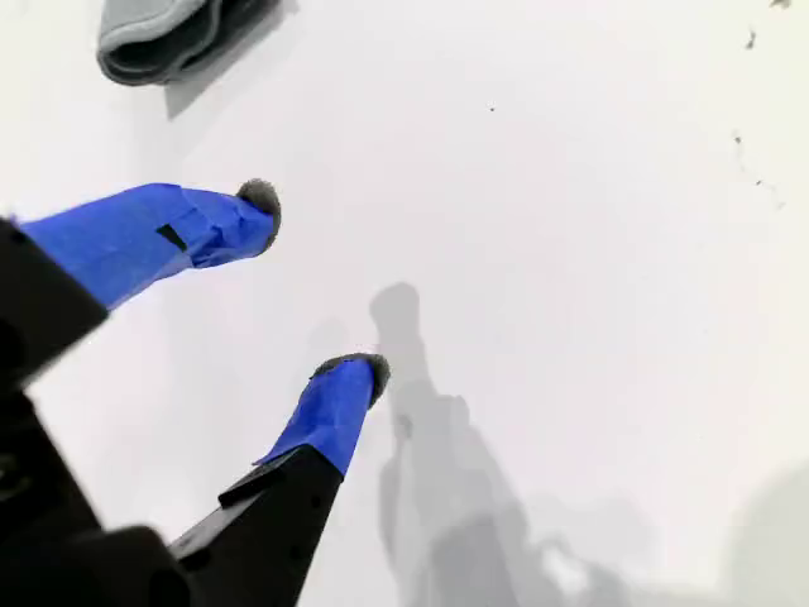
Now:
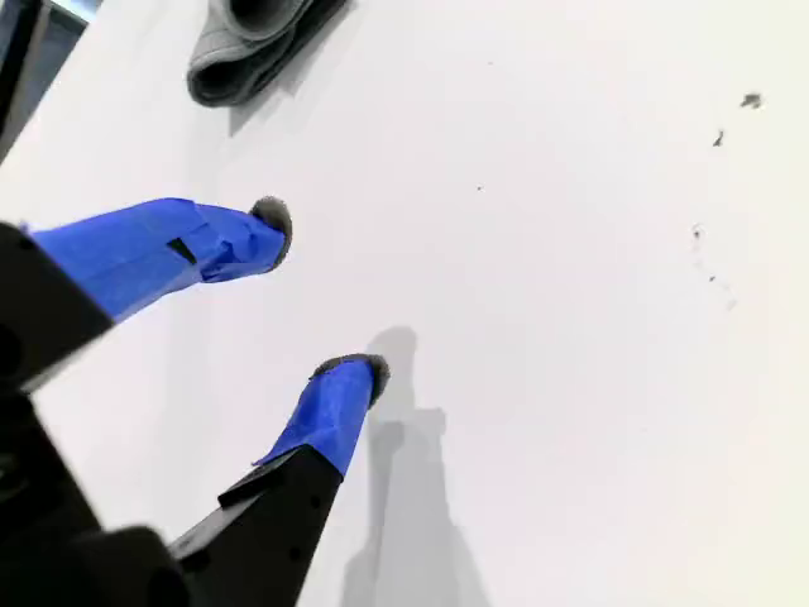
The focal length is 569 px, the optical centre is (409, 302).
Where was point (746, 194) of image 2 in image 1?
[784, 96]
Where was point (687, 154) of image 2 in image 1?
[720, 60]
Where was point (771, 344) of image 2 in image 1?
out of view
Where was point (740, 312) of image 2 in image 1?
[786, 213]
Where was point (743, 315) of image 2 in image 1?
[790, 215]
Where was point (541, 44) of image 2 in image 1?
out of view
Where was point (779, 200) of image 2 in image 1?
out of view
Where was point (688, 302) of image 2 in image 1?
[734, 208]
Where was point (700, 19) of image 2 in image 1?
out of view
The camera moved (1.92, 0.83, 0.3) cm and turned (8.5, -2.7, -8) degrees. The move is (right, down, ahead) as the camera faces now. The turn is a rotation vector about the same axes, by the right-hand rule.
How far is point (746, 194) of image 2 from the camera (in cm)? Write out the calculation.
In image 1: (784, 96)
Lens distortion: small
Corrected for the turn = (784, 96) rotated by (-8.5, 2.7, 8) degrees = (829, 237)
Shift in x = 829 - 746 = 83 px
Pixels from centre = 829 - 409 = 420 px
Depth = (focal length * move right - pixels from centre * move ahead) / shift = (569 * 1.92 - 420 * 0.3) / 83 = (1092.48 - 126) / 83 = 966.48 / 83 = 11.6 cm
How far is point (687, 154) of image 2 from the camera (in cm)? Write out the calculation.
In image 1: (720, 60)
Lens distortion: small
Corrected for the turn = (720, 60) rotated by (-8.5, 2.7, 8) degrees = (765, 195)
Shift in x = 765 - 687 = 78 px
Pixels from centre = 765 - 409 = 356 px
Depth = (focal length * move right - pixels from centre * move ahead) / shift = (569 * 1.92 - 356 * 0.3) / 78 = (1092.48 - 106.8) / 78 = 985.68 / 78 = 12.6 cm
